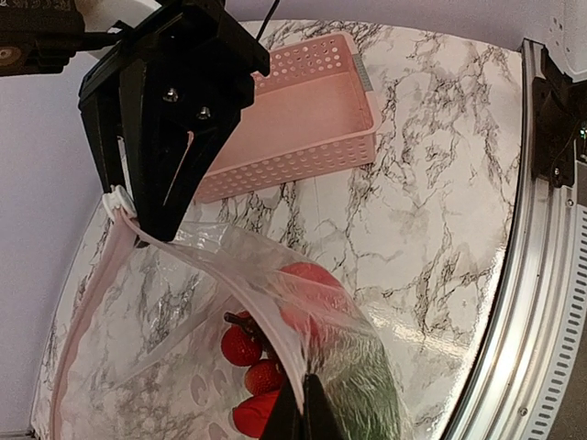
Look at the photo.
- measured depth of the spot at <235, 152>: 0.48 metres
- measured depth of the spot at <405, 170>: 0.39 metres
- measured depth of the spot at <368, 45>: 0.50 metres
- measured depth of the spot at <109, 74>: 0.11 metres
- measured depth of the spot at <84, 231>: 0.55 metres
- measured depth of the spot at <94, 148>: 0.13 metres
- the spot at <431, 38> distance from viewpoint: 0.47 metres
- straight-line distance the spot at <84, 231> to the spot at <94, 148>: 0.55 metres
